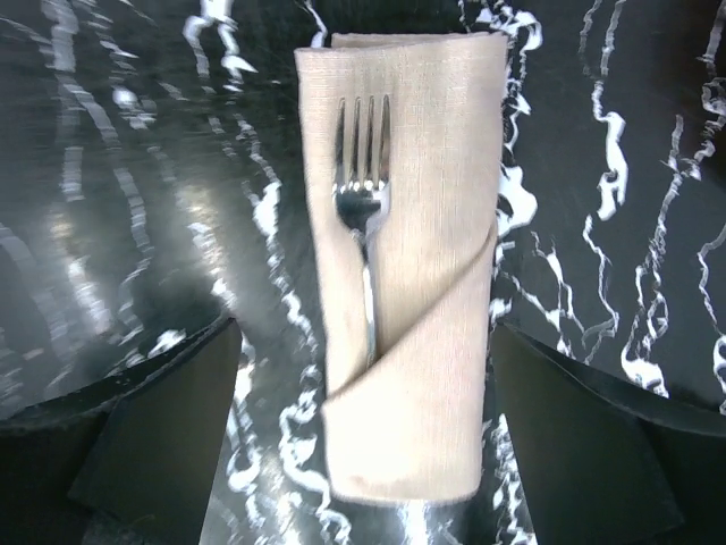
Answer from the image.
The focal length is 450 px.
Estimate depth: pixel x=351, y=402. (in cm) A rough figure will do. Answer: 24
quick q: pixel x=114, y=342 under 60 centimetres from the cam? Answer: yes
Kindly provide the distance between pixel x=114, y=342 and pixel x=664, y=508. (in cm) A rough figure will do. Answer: 27
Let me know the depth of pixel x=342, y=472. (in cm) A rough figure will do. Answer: 27
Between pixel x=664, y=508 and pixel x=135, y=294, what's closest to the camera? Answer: pixel x=664, y=508
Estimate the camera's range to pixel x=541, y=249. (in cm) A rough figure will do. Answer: 24
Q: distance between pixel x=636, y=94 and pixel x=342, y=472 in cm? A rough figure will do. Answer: 26
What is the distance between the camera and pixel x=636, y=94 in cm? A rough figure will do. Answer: 21
